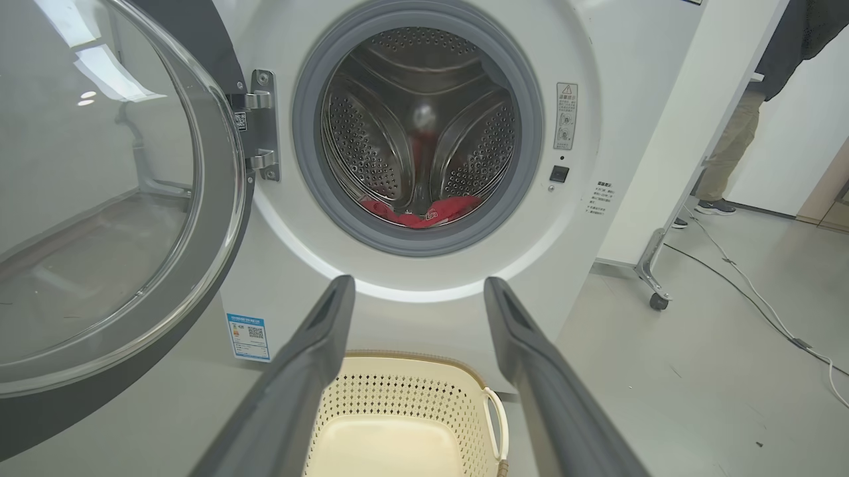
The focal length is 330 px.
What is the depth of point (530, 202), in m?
0.459
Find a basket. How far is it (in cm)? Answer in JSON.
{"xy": [402, 419], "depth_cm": 56.6}
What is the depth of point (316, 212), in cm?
47.8
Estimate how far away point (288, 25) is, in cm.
36.6
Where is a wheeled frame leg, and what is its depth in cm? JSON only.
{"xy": [661, 299], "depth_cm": 105.2}
